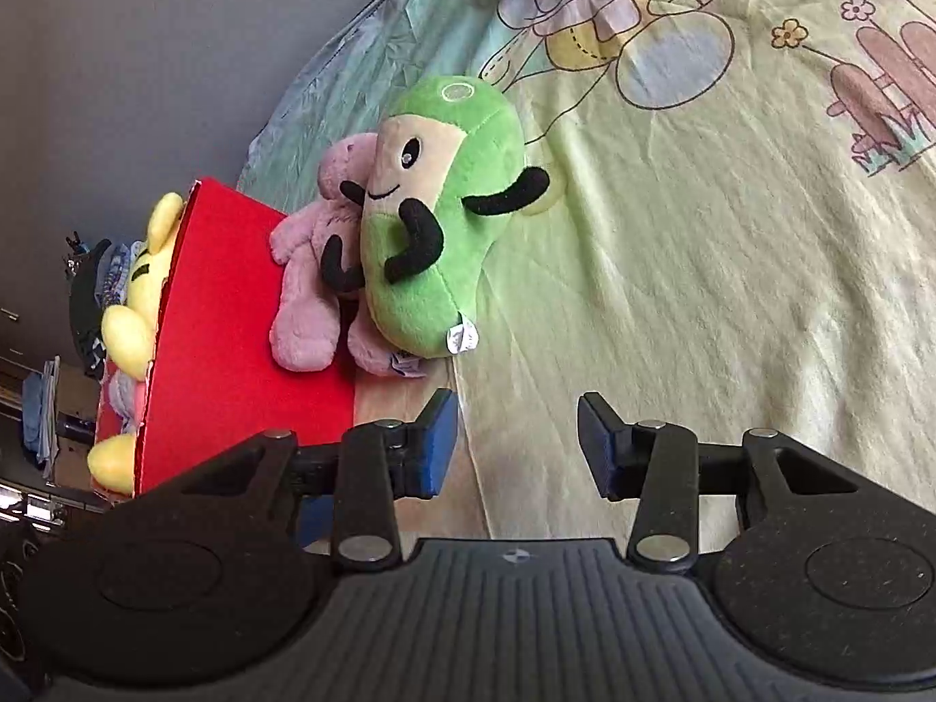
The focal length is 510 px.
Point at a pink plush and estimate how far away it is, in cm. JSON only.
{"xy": [313, 269], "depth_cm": 26.8}
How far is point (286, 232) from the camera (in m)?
0.273
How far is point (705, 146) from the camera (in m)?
0.197
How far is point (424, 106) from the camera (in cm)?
21.5
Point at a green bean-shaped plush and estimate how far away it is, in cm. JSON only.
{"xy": [436, 228], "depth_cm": 19.4}
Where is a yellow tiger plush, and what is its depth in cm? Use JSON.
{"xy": [140, 282], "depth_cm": 21.9}
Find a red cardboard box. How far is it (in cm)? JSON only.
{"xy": [239, 325], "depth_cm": 24.7}
